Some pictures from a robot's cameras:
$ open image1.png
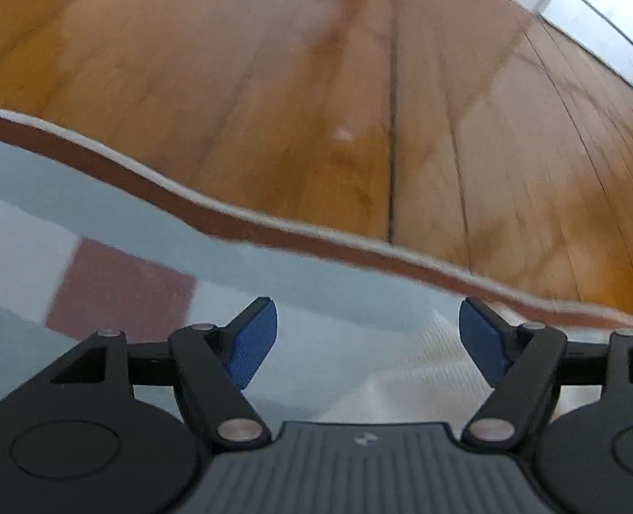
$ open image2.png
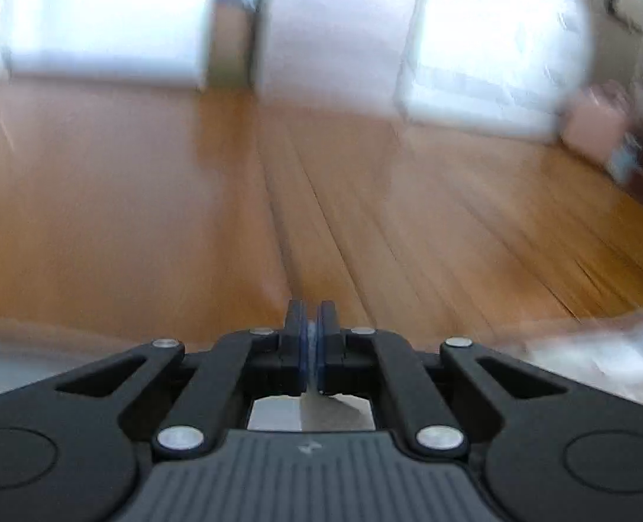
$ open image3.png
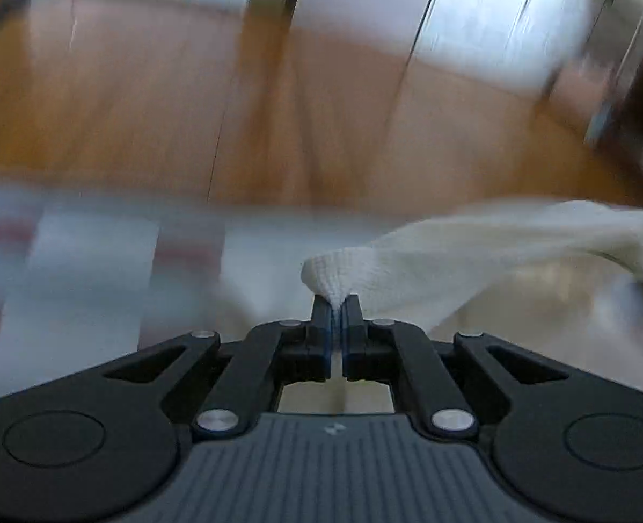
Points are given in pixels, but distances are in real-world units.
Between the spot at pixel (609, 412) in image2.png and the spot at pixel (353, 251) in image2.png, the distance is 20.6 inches.
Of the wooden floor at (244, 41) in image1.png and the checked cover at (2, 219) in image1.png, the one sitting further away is the wooden floor.
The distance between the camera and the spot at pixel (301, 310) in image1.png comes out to 9.4 inches.
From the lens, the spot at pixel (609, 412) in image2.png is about 2.5 inches away.
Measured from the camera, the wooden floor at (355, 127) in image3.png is 26.8 inches away.
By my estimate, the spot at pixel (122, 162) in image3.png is 18.3 inches from the camera.
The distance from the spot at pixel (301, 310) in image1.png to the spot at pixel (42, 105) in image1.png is 9.0 inches.
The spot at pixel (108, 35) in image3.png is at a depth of 29.9 inches.
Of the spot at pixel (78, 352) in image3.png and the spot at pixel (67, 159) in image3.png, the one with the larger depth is the spot at pixel (67, 159) in image3.png.
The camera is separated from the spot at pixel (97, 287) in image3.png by 13.2 inches.
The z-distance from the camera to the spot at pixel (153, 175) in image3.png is 18.2 inches.
